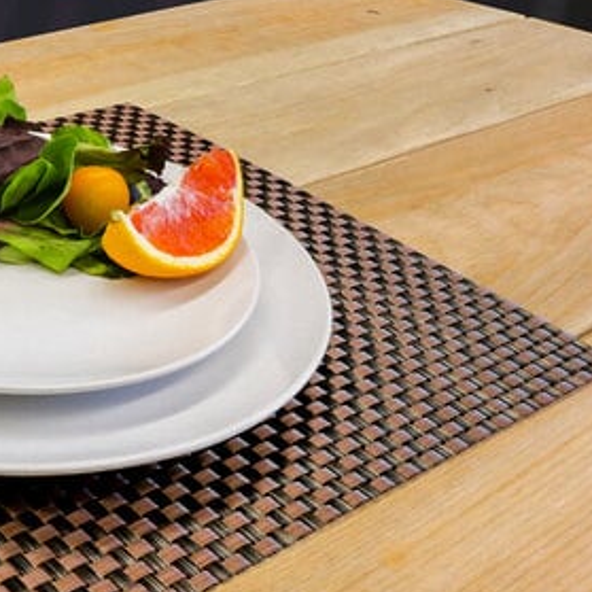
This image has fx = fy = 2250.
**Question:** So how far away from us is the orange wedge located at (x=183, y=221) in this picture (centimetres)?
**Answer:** Estimated at 95.3 centimetres.

